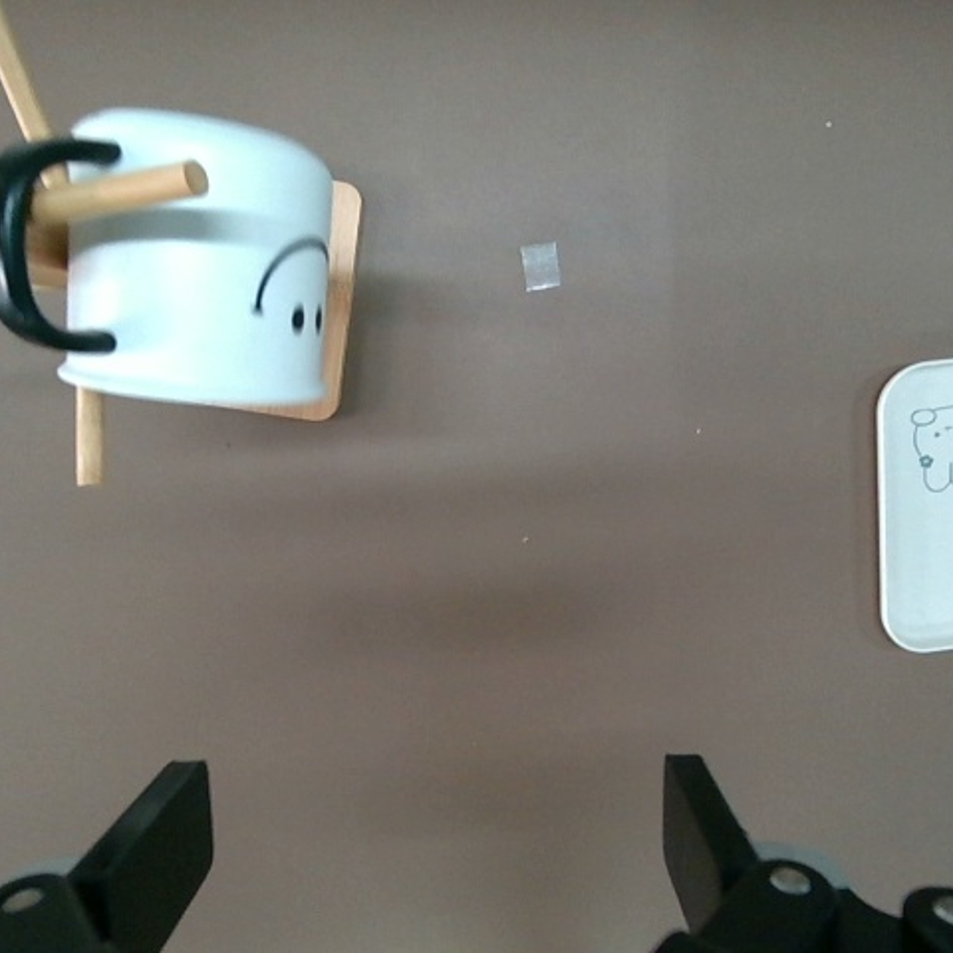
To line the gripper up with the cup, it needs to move 3.3 in left.
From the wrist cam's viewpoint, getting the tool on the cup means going up.
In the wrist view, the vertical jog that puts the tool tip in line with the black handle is 5.4 in up.
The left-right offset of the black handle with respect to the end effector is 4.8 in left.
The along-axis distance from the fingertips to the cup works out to 3.5 in.
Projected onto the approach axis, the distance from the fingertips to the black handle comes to 2.2 in.
